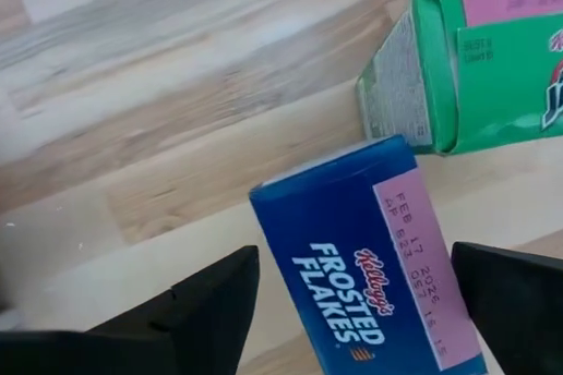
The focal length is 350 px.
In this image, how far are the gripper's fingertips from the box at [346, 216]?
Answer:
around 2.9 cm
